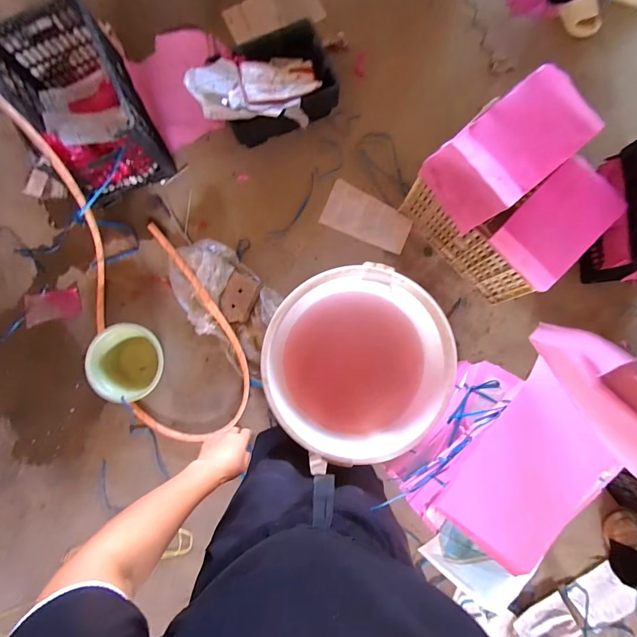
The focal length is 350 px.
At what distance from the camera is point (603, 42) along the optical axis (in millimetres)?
1398

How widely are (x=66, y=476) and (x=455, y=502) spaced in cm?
143.0

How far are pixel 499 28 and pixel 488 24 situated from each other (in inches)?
1.90

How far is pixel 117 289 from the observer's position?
1379mm

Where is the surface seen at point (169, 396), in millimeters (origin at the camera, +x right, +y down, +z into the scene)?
(-539, 287, 1268)

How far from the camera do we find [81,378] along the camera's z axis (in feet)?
4.379

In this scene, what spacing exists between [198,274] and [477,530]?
1.114 metres

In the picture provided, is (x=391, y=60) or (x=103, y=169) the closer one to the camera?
(x=103, y=169)

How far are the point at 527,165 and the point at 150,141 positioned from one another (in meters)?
1.246

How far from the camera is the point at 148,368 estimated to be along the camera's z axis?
4.484 ft

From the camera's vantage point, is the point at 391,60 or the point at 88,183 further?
the point at 391,60

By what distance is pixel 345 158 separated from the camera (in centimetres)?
136.9

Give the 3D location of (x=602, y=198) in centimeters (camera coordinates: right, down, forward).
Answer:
(81.0, -34.0, 96.8)

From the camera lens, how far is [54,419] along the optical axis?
1.298 metres

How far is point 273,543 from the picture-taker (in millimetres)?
294

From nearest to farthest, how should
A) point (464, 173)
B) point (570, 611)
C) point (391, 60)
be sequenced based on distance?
point (464, 173), point (570, 611), point (391, 60)

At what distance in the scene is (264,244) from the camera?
1379 millimetres

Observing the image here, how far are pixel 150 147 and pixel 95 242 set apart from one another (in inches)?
15.44

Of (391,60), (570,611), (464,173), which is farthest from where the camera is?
(391,60)

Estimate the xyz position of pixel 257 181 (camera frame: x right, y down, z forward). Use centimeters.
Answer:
(-23.3, -53.0, 138.1)

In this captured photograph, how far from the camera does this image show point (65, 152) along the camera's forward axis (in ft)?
3.922

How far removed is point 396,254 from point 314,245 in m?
0.318

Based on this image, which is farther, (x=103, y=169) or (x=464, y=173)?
(x=103, y=169)
